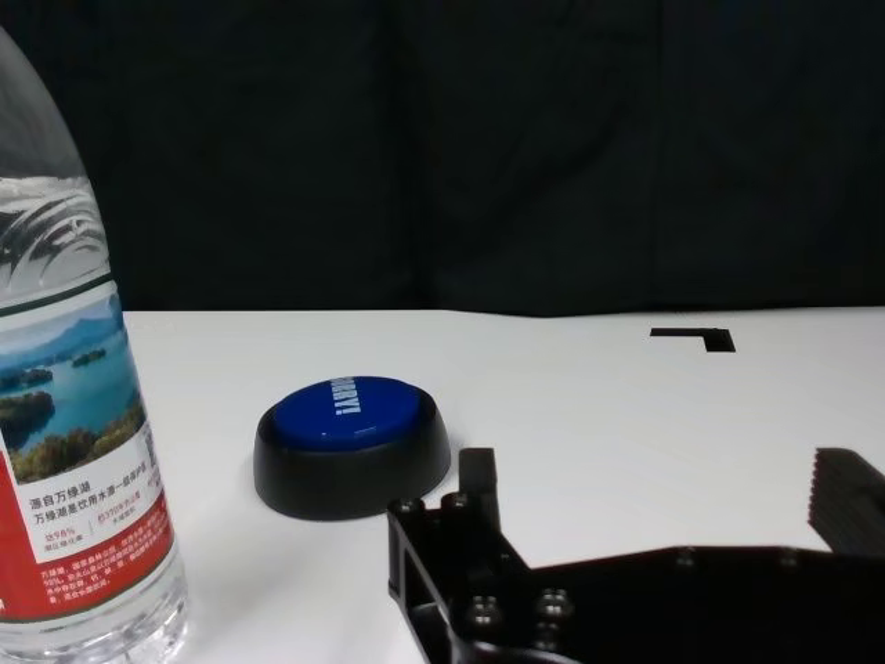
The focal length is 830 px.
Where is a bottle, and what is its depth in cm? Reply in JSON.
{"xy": [93, 591], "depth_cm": 24.1}
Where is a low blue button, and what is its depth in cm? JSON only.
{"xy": [364, 411], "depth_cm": 35.4}
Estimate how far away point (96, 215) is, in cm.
23.3
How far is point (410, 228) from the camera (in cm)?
60.6
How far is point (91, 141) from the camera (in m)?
0.587
